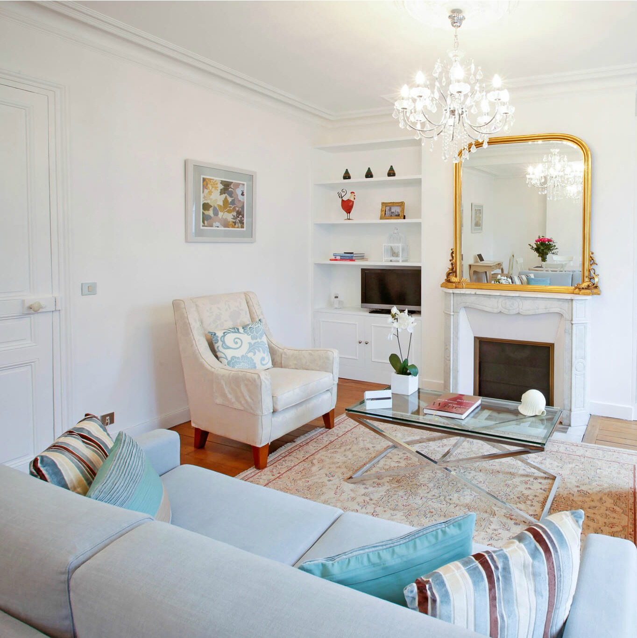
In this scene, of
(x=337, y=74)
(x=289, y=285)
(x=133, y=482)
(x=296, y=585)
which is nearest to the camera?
(x=296, y=585)

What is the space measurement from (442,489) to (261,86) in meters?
3.28

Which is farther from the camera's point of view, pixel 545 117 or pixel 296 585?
pixel 545 117

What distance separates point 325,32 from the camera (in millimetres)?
3203

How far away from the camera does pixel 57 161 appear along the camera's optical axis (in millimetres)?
3141

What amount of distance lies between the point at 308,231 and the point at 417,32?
2500 mm

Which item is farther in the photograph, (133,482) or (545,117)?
(545,117)

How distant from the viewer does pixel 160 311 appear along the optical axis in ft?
12.8

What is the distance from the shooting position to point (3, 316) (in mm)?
2920

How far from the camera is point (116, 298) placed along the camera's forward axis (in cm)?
355

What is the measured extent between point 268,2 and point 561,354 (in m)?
3.18

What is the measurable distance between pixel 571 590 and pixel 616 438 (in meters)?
3.17

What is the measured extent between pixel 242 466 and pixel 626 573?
8.10 ft

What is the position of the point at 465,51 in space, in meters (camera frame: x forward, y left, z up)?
(3.55, -0.96, 1.75)

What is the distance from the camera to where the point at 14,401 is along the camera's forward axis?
9.83 ft

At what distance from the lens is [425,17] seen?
2.91 m

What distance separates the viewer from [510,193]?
170 inches

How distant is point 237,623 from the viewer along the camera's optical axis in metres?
0.84

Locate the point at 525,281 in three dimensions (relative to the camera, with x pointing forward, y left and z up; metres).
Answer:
(4.29, -1.64, 0.30)

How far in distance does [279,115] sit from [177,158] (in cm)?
136

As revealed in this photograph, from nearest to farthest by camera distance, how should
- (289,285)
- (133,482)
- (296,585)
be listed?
(296,585), (133,482), (289,285)

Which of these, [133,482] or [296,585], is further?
[133,482]

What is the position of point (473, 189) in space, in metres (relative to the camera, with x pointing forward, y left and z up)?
(4.49, -1.29, 1.07)
